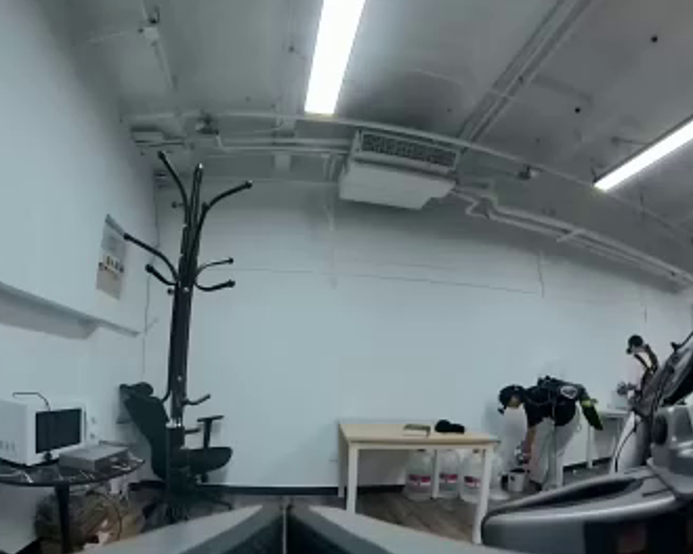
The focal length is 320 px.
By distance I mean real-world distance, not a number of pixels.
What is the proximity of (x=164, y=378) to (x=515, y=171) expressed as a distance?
13.130 ft

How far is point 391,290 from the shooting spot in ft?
10.545

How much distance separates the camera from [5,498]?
707mm

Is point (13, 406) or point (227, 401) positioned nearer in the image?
point (13, 406)

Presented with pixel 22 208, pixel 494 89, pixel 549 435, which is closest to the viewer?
pixel 22 208

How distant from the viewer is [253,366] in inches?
104.53

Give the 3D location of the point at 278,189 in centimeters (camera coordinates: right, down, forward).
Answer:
(-66.8, -90.5, 322.7)

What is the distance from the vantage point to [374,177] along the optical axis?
287.3 centimetres

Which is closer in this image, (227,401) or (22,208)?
(22,208)

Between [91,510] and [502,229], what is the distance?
15.359 feet

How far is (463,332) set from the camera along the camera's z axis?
3.291 metres

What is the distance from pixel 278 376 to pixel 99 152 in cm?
228.3

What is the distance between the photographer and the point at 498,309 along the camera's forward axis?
137.64 inches

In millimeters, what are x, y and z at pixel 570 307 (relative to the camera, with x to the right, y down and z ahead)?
(2877, 265, 3836)

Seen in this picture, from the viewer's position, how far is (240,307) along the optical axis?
9.142 ft

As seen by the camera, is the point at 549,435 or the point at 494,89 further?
the point at 549,435

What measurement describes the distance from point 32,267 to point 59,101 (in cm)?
96.2

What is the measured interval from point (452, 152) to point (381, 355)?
191.3cm

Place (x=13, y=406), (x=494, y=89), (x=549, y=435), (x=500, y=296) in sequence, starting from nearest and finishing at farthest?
(x=13, y=406)
(x=494, y=89)
(x=549, y=435)
(x=500, y=296)

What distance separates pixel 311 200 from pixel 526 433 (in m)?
3.421

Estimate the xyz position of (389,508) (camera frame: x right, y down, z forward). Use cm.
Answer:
(44.5, 189.1, 222.3)

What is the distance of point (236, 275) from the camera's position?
9.402 ft

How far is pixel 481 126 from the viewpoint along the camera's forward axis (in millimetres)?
2817
